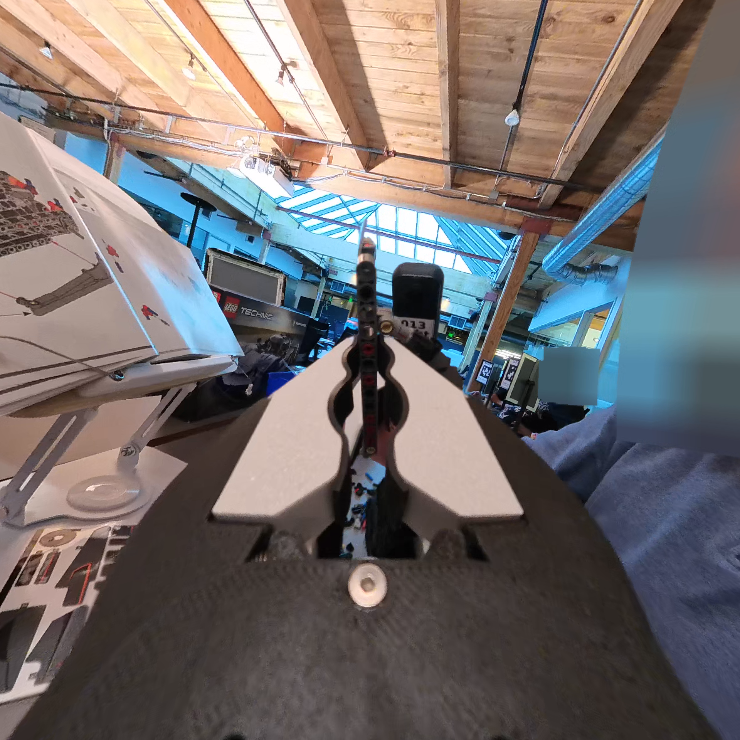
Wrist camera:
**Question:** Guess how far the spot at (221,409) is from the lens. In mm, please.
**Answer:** Estimated at 671 millimeters.

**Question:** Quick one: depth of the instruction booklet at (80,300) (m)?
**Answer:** Looks like 0.225 meters.

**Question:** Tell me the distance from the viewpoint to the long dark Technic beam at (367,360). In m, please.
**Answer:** The depth is 0.124 meters.

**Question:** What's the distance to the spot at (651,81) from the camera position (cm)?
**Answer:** The spot at (651,81) sits about 232.4 centimeters away.

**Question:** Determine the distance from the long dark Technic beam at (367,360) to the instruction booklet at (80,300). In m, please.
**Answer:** That's roughly 0.236 meters.

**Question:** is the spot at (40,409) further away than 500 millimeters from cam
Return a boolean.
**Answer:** False

